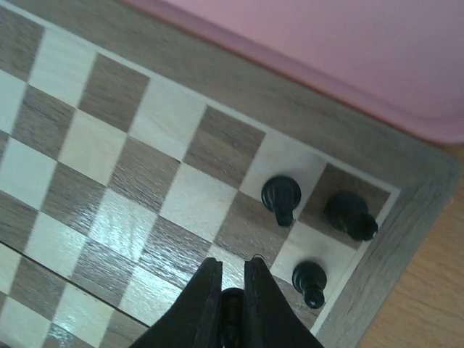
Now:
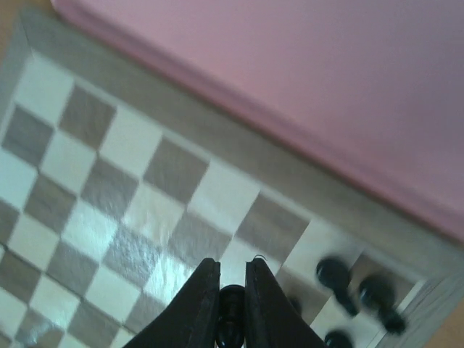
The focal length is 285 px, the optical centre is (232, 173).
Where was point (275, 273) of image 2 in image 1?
[232, 200]
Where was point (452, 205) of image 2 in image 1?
[426, 111]
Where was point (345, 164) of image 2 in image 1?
[304, 75]
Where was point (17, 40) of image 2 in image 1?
out of view
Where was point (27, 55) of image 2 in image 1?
out of view
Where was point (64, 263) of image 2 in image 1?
[2, 215]
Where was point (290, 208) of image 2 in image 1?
[242, 122]
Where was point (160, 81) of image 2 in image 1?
out of view
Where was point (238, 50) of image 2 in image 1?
out of view
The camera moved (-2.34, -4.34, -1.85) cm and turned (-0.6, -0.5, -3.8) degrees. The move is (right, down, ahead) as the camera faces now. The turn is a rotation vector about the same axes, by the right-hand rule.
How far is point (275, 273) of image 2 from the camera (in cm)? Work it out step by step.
Same point in image 1: (232, 200)
Lens distortion: small
Corrected for the turn = (232, 200) rotated by (0.6, 0.5, 3.8) degrees = (233, 197)
Disparity in y = 197 − 273 = -76 px
Pixels from centre = 197 − 173 = 24 px
Depth = (focal length × move down − pixels from centre × move ahead) ÷ disparity = (285 × (-4.34) − 24 × (-1.85)) ÷ (-76) = (-1236.9 − (-44.4)) ÷ (-76) = -1192.5 ÷ (-76) = 15.7 cm
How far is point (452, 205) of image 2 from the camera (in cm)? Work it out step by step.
Same point in image 1: (426, 111)
Lens distortion: small
Corrected for the turn = (426, 111) rotated by (0.6, 0.5, 3.8) degrees = (434, 121)
Disparity in y = 121 − 205 = -84 px
Pixels from centre = 121 − 173 = -52 px
Depth = (focal length × move down − pixels from centre × move ahead) ÷ disparity = (285 × (-4.34) − (-52) × (-1.85)) ÷ (-84) = (-1236.9 − 96.2) ÷ (-84) = -1333.1 ÷ (-84) = 15.9 cm
